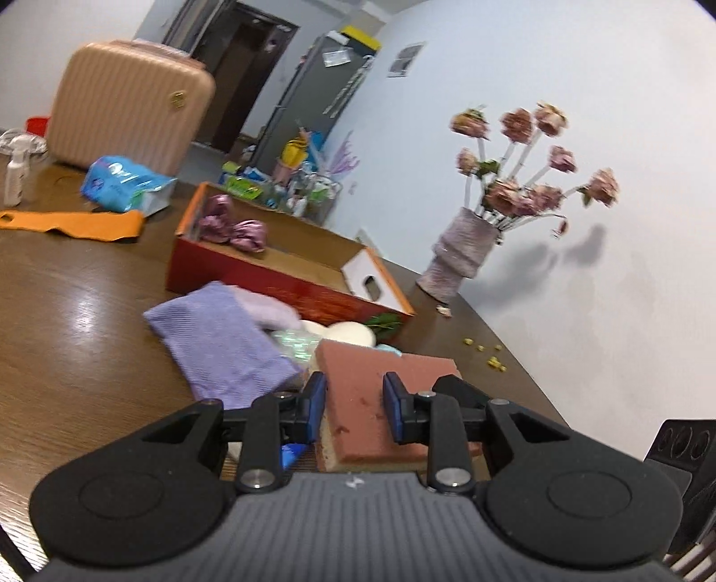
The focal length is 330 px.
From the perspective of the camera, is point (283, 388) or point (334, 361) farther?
point (283, 388)

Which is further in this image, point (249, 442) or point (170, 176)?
point (170, 176)

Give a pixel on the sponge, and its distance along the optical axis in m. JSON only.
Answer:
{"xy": [376, 385], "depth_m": 0.158}

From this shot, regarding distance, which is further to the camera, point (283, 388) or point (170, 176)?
point (170, 176)

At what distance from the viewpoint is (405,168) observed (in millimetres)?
1590

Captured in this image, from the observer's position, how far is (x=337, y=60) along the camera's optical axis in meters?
2.46

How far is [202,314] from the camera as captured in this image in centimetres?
28.4

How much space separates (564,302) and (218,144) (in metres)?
4.59

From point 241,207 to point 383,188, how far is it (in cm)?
132.6

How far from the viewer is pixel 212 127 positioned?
3.84 m

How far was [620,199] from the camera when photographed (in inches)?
25.15

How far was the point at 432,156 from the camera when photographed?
55.96 inches

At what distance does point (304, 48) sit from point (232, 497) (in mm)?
4867

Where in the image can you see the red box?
(286,273)

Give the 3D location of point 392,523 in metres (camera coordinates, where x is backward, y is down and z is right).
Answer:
(-0.047, 0.038, 0.006)

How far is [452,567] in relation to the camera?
36mm

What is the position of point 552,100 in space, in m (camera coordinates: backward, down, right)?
(-0.869, -0.696, 0.687)

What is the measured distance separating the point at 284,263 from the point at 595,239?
75.4cm

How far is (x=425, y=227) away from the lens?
1342mm
